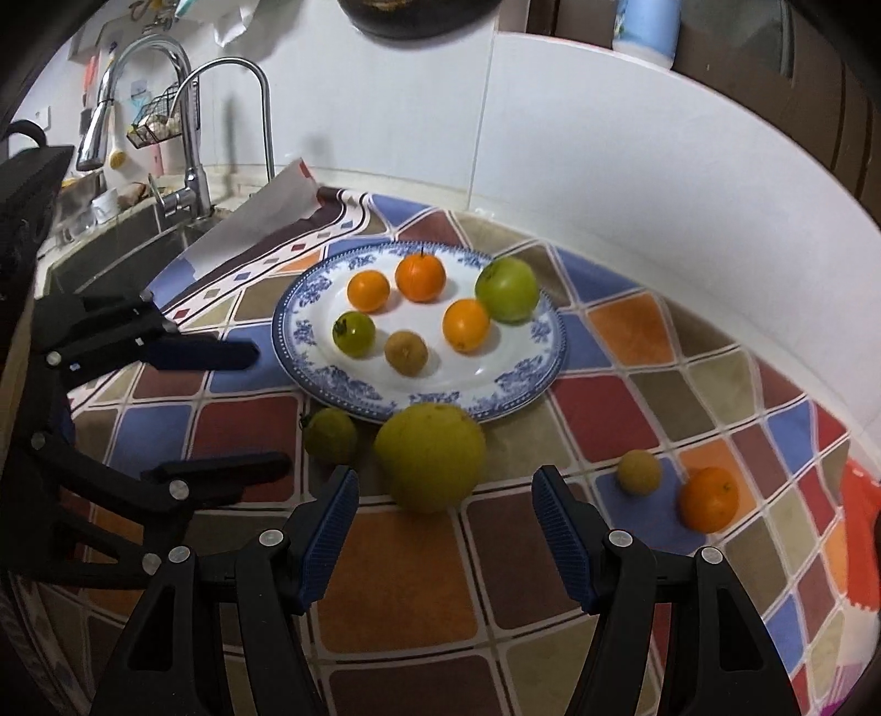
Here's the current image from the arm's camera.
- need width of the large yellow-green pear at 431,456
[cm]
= 4.6
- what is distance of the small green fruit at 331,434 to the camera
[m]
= 0.156
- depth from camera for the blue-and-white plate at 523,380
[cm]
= 20.7
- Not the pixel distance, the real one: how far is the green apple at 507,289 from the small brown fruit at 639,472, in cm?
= 15.1
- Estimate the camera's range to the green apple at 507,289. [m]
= 0.235
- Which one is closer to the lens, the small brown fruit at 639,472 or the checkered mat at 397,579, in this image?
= checkered mat
